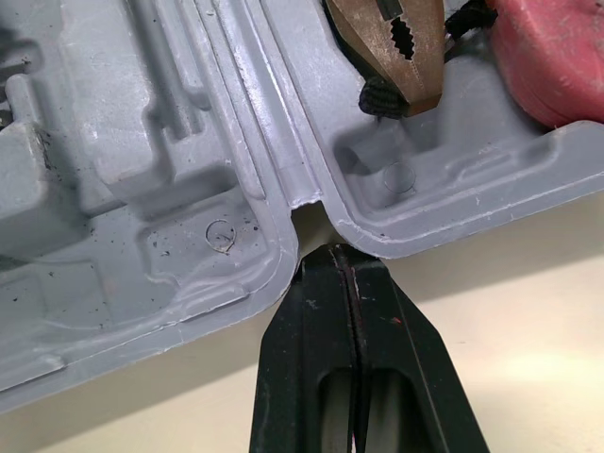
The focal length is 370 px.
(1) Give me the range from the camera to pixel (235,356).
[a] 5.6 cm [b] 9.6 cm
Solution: b
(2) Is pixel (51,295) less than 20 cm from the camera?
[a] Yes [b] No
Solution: a
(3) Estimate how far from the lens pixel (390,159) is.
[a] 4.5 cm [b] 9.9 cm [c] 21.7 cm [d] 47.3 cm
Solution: b
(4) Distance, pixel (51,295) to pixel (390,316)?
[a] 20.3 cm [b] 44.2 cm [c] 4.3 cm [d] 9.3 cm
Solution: d
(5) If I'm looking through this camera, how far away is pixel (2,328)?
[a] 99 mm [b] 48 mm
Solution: a
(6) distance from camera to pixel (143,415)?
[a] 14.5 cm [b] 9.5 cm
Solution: b
